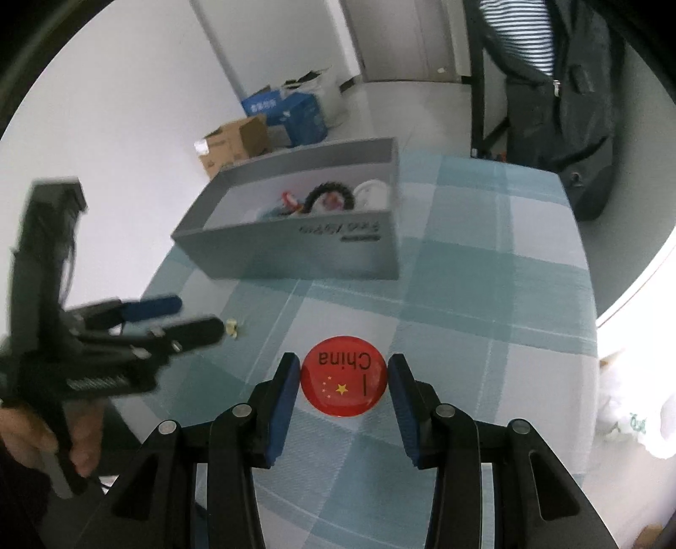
Could you estimate how far point (403, 264) is from the camera in inches? 7.3
Could you estimate how far point (309, 126) is from the camera in inches? 43.3
Could you estimate how far point (433, 113) is from the camera in inches? 46.6
Could you estimate how far point (374, 162) is from the camera in inches? 7.9
Could you estimate how far point (317, 422) is from the camera in inches? 5.5
Could you estimate how far point (213, 216) is from the camera in inches? 9.0
Tell me how far into the scene point (284, 381) sits, measured from the camera. Answer in inches. 3.7
